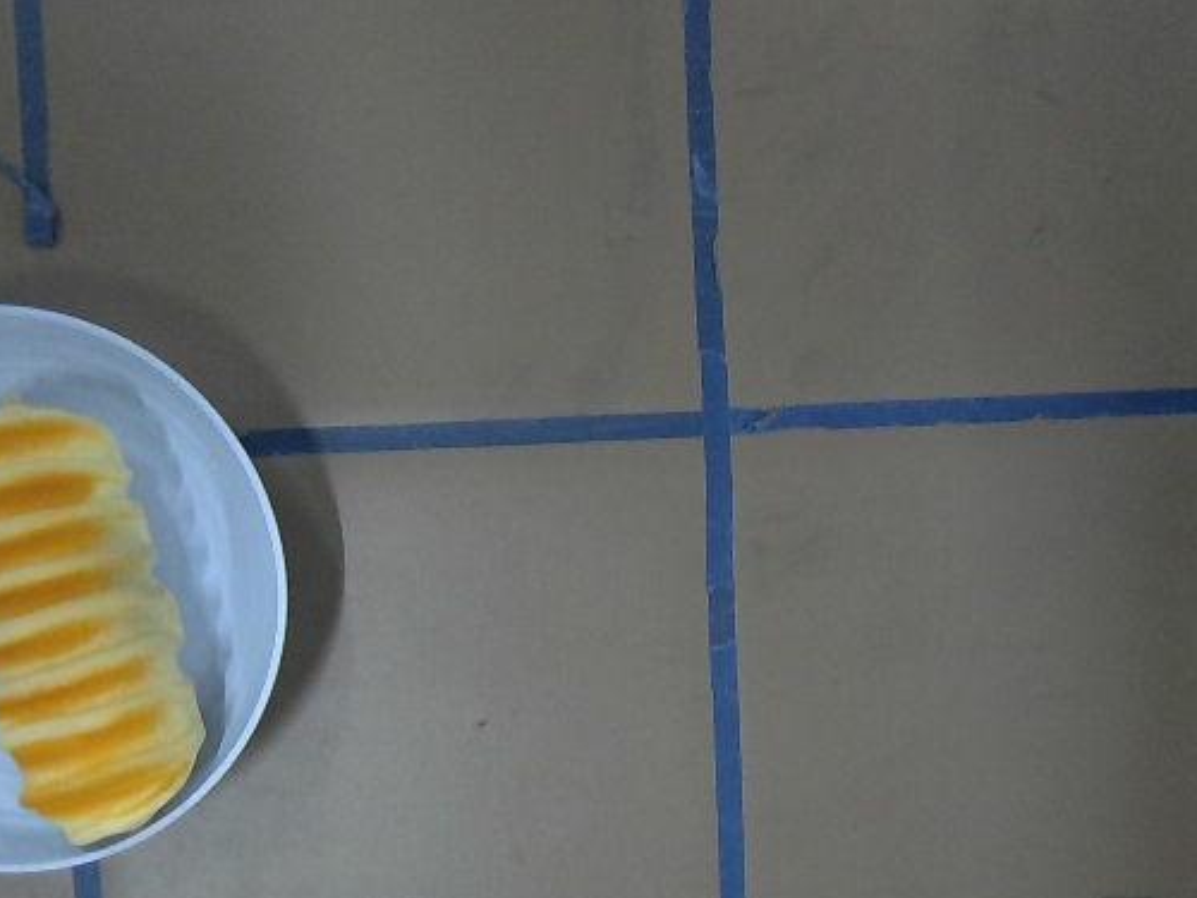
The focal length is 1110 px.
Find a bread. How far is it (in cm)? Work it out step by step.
Location: (46, 544)
Edges: (10, 402), (131, 830)
Span in pixels = sqrt((131 - 10)^2 + (830 - 402)^2) = 445 px
Real span ≈ 15.3 cm
Depth = focal length * real span / span in pixels = 1110 * 15.3 / 445 = 38.2 cm
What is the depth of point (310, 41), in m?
0.405
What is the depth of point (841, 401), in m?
0.421
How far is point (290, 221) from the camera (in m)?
0.410
